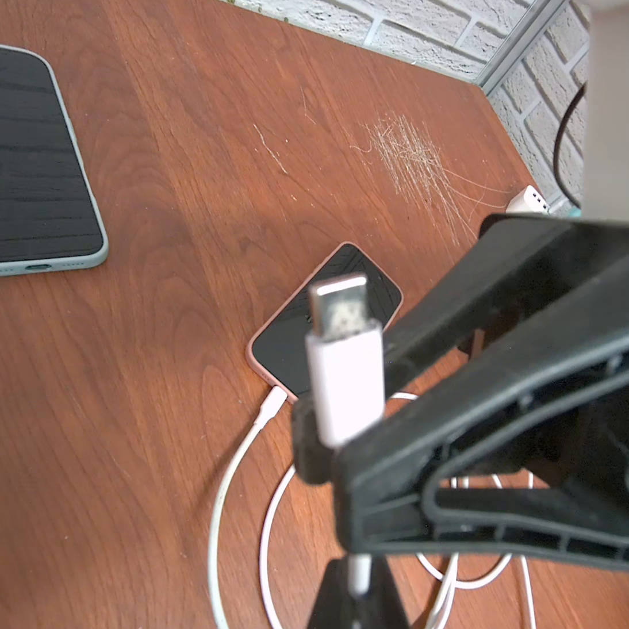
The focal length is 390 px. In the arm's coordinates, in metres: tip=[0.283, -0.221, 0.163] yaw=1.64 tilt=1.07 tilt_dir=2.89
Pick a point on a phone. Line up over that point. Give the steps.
Phone: at (13, 211)
Where the gripper would land: (223, 572)
Gap right in the picture ≈ -0.146 m
Gap up in the picture ≈ 0.165 m
Picture right, in the arm's axes = (cos(yaw), sin(yaw)) = (cos(1.64), sin(1.64)) = (-0.069, 0.998)
Picture up, in the arm's axes = (-sin(yaw), cos(yaw)) = (-0.998, -0.069)
Move = gap right × picture right + gap up × picture up = -0.146 × (-0.069, 0.998) + 0.165 × (-0.998, -0.069) = (-0.155, -0.157) m
New position = tip + move = (0.283, -0.221) + (-0.155, -0.157) = (0.128, -0.378) m
Distance to move = √((-0.155)² + (-0.157)²) = 0.221 m
Lined up before moving (within 0.02 m)? 0.221 ≥ 0.02, so no
